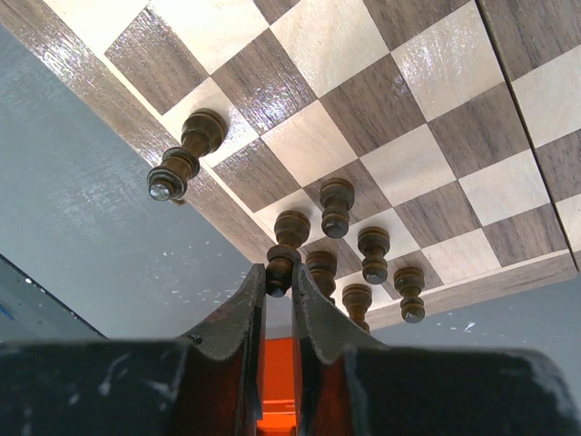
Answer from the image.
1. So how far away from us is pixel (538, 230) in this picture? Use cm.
16.0
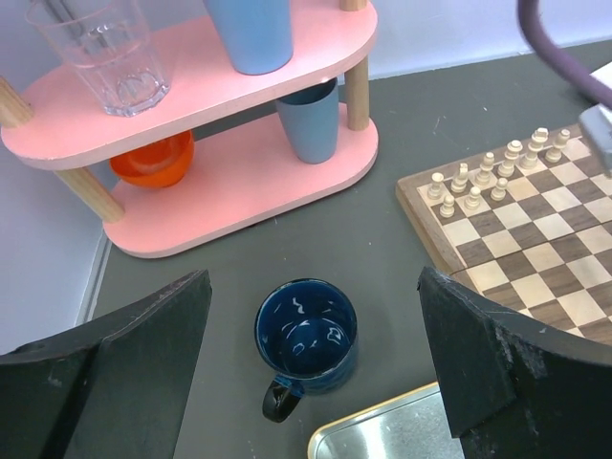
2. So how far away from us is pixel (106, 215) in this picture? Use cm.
48.0
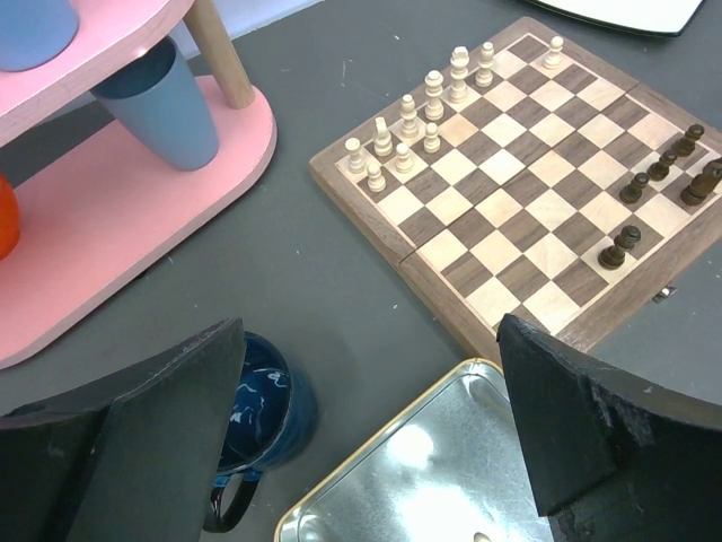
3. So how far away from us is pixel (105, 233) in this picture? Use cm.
41.7
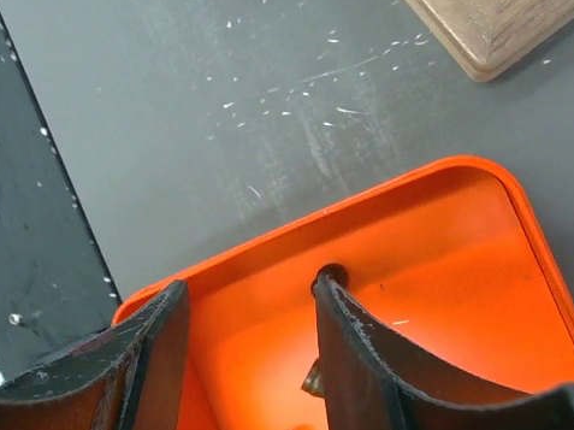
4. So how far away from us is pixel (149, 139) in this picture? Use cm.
26.9
